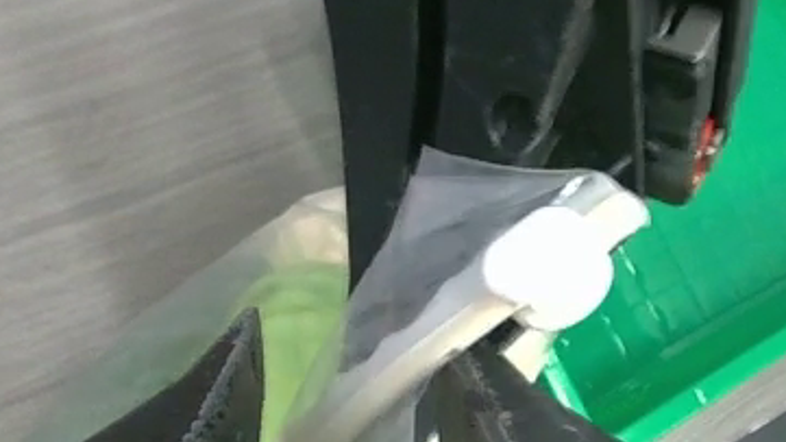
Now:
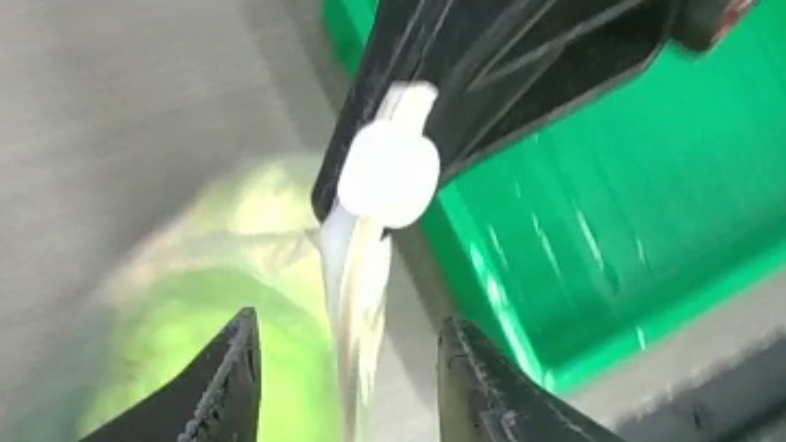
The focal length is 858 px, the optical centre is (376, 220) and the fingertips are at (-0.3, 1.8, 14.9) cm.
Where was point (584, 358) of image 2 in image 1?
[641, 419]
